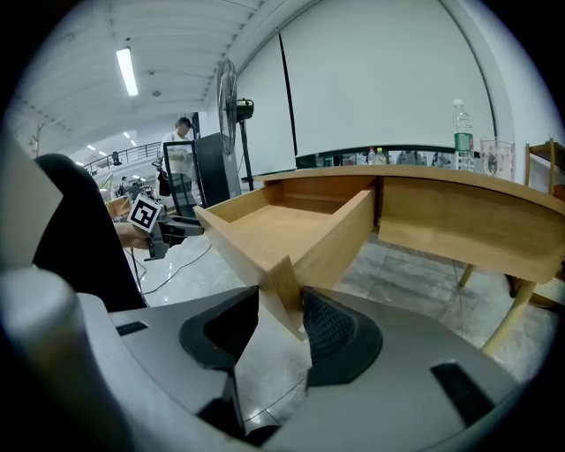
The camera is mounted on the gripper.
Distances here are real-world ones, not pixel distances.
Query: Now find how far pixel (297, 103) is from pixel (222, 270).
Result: 1691 millimeters
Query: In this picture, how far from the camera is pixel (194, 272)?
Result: 695 millimeters
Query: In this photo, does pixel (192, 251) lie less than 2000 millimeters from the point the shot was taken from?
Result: Yes
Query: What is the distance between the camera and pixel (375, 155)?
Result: 742 millimeters
